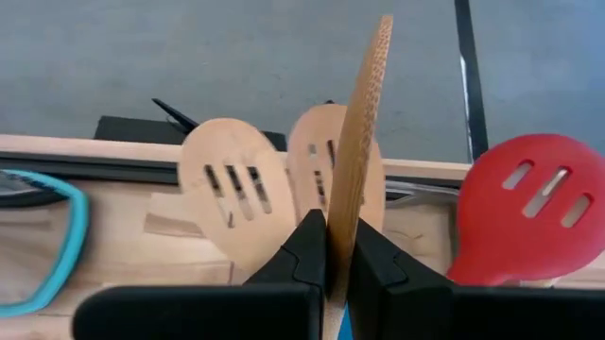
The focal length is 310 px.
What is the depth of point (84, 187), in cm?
31.4
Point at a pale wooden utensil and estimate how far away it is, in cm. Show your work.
Location: (233, 184)
Edges: (199, 226), (275, 150)
Apparent size = sqrt((275 - 199)^2 + (226 - 150)^2) = 107 px
True size ≈ 6.5 cm
Depth = focal length * true size / apparent size = 310 * 6.5 / 107 = 18.8 cm
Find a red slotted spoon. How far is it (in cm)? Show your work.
Location: (522, 245)
Edges: (526, 135), (526, 280)
Apparent size = 280 - 135 = 145 px
True size ≈ 7.4 cm
Depth = focal length * true size / apparent size = 310 * 7.4 / 145 = 15.8 cm
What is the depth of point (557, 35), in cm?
149.6
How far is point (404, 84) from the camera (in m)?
1.402
